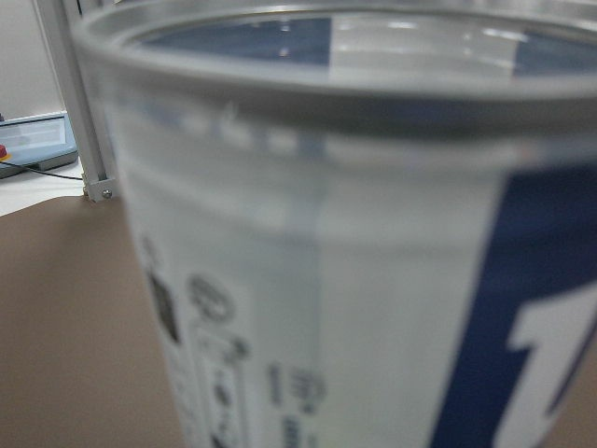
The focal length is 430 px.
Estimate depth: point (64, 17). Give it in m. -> About 0.381m
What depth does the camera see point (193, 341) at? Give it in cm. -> About 15.8cm
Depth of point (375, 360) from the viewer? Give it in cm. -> About 14.0cm
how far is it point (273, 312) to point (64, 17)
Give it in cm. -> About 38.2cm
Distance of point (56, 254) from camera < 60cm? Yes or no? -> Yes
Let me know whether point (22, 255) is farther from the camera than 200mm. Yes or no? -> Yes
